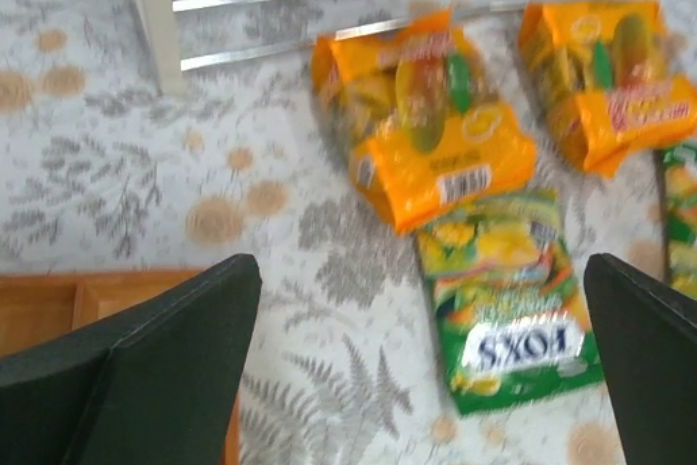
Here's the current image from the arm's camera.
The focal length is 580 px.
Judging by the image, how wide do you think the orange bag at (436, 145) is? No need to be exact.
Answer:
Close to 125 millimetres.
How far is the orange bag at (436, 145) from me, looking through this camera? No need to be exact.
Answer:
About 431 millimetres.
